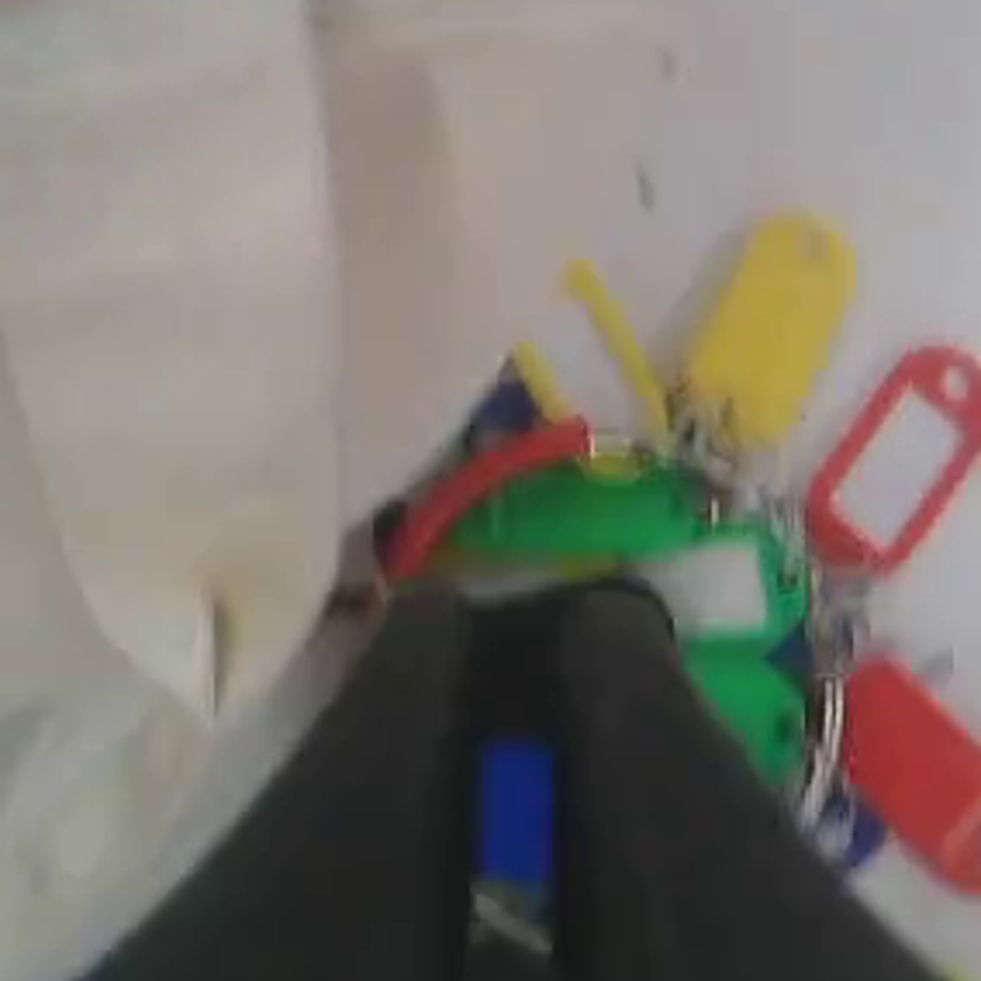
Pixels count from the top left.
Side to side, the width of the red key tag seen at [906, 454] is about 24 millimetres.
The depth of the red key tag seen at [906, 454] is 338 millimetres.
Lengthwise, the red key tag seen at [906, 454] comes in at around 51 millimetres.
